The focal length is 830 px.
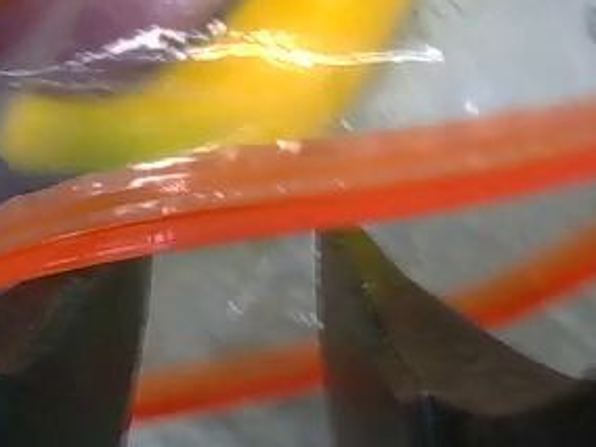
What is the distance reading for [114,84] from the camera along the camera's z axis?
176 millimetres

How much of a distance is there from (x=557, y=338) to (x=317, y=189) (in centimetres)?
12.1

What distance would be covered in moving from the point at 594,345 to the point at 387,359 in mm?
160

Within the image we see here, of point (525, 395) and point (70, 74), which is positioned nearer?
point (525, 395)

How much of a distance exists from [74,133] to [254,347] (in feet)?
0.277

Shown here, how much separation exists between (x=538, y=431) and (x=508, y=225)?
7.48 inches

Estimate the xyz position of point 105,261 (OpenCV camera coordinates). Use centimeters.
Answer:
(-2.7, 0.5, 11.5)

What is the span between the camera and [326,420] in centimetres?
22.5

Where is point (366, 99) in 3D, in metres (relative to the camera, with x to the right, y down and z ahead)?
(0.018, -0.033, 0.216)

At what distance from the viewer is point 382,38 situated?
0.688 feet

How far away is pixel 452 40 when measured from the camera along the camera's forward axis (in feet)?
0.737

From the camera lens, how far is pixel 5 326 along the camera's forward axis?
9.1 cm

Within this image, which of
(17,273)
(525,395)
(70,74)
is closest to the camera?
(525,395)

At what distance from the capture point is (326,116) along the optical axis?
20.2 centimetres

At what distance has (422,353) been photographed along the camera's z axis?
0.279ft

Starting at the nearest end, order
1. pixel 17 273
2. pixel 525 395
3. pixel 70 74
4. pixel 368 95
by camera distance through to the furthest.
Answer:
pixel 525 395
pixel 17 273
pixel 70 74
pixel 368 95

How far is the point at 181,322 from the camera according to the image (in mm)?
225

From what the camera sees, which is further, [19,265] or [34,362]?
[19,265]

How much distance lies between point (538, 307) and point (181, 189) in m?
0.133

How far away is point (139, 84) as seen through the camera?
0.177 metres

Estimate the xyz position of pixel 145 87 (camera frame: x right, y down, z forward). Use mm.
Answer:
(-33, -30, 177)

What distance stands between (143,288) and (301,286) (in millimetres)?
86

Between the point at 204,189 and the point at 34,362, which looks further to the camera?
the point at 204,189
